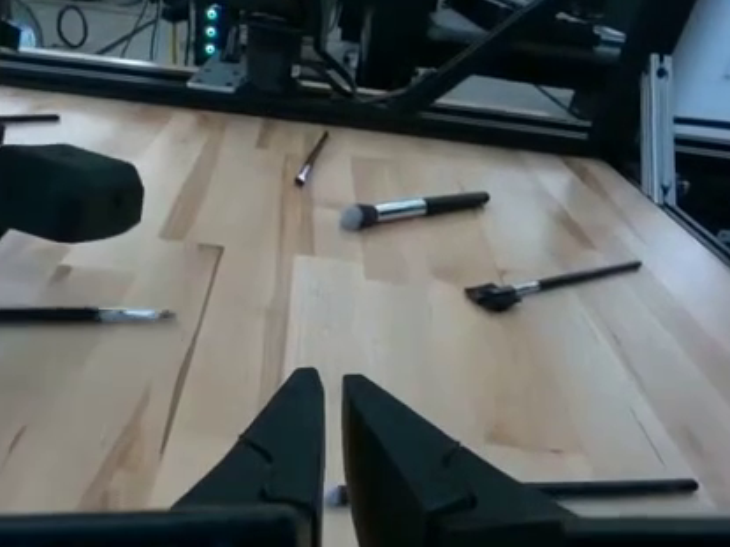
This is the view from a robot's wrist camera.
1. Robot self-check: advance 19 inches in gripper direction; still short of the dark handle @ (454, 203)?
No.
2. Does the extended centerline of the gripper come within 2 inches of the silver ferrule @ (400, 210)?
No.
3. find the forward offset of the silver ferrule @ (400, 210) from the fingertips along the gripper's axis
Along the gripper's pointing direction, the silver ferrule @ (400, 210) lies ahead of the fingertips by 12 inches.
4. distance left right from fingers to the dark handle @ (454, 203)?
The left/right displacement of the dark handle @ (454, 203) relative to the tool tip is 5 inches right.
